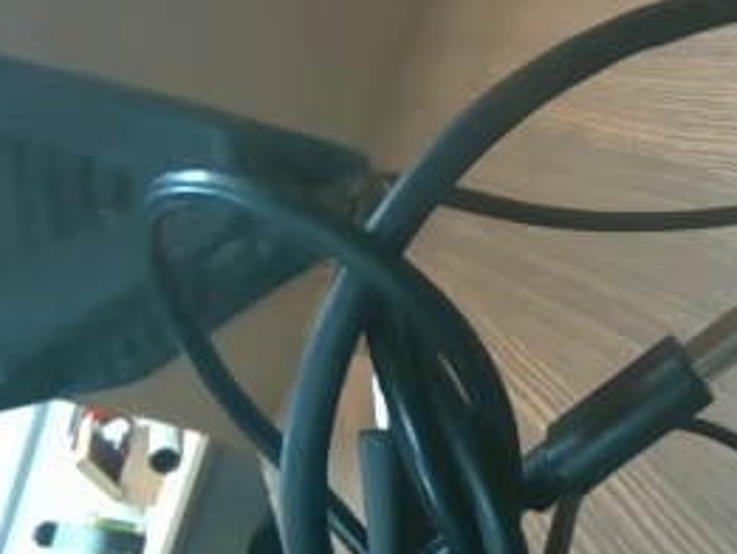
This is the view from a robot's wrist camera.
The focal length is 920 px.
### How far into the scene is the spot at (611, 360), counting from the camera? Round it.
about 0.41 m

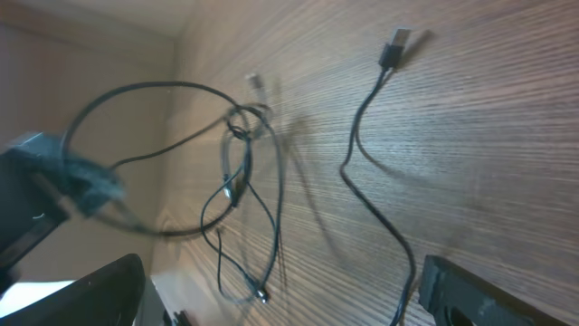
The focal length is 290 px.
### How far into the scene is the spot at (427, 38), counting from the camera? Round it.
about 0.20 m

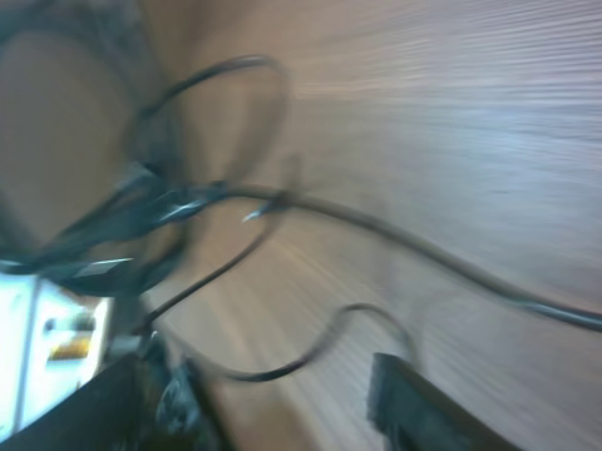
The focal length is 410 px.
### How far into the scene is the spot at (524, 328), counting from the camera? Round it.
about 0.20 m

